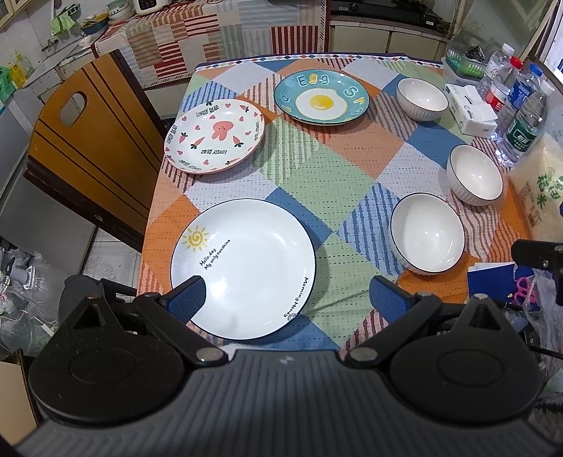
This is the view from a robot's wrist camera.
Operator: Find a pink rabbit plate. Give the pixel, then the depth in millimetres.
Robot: (215,135), 490 mm
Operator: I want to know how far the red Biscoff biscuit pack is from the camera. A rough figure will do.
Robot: I don't see any red Biscoff biscuit pack in this image.
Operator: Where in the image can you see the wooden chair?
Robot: (81,141)
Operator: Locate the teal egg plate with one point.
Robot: (322,97)
